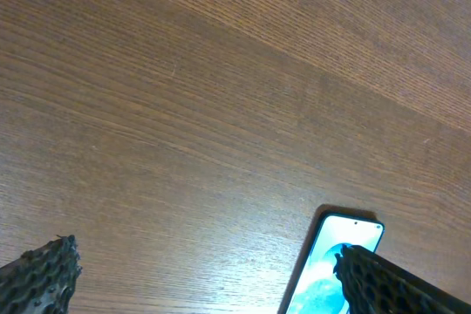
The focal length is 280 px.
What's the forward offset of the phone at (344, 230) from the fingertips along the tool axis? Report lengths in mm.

About 153mm along the axis.

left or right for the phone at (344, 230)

From what I can see, right.

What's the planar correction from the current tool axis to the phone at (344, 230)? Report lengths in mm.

The gripper should go 132mm right and 119mm down.

